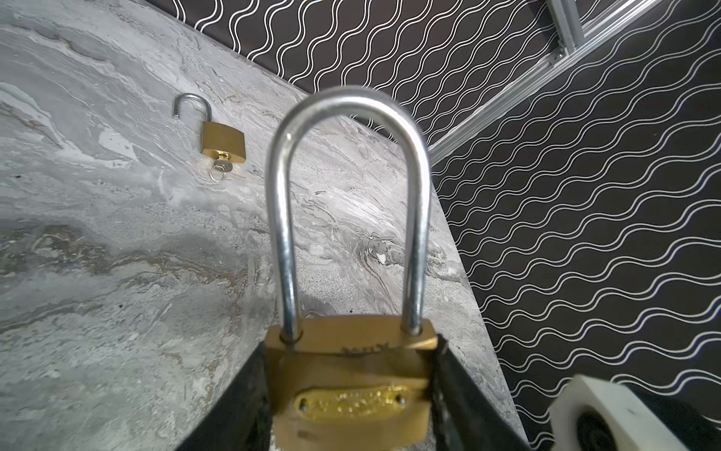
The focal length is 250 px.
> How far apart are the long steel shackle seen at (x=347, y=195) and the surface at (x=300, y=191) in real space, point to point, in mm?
99 millimetres
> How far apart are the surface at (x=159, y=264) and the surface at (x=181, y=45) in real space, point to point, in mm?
291 millimetres
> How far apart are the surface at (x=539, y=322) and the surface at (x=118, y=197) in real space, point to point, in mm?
708 millimetres
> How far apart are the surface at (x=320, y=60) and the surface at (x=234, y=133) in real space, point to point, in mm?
266 millimetres
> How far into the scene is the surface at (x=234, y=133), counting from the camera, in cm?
31.9 centimetres
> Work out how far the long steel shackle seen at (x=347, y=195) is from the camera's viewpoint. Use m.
0.443 metres
